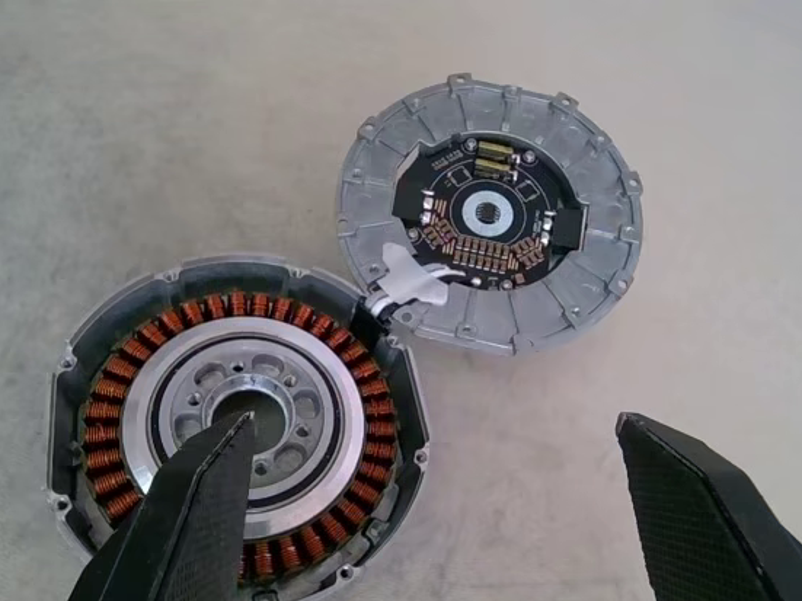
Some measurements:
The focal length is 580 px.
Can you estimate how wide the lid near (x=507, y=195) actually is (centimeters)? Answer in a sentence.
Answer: Measured across, the lid near (x=507, y=195) comes to 8.6 centimeters.
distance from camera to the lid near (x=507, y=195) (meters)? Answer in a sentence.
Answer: The camera sees the lid near (x=507, y=195) at a depth of 0.169 meters.
